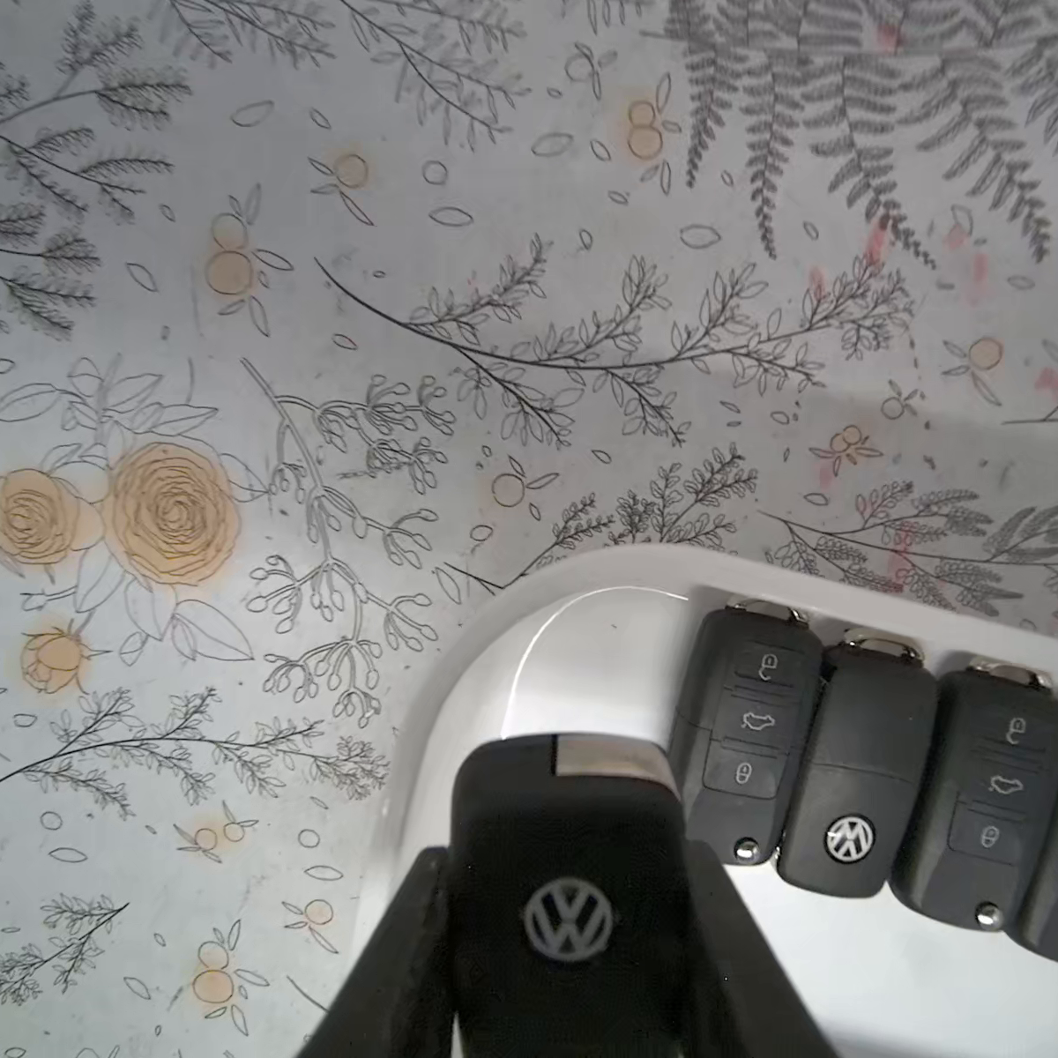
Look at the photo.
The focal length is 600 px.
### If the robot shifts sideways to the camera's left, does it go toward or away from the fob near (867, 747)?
away from

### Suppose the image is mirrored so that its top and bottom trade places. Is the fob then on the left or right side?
right

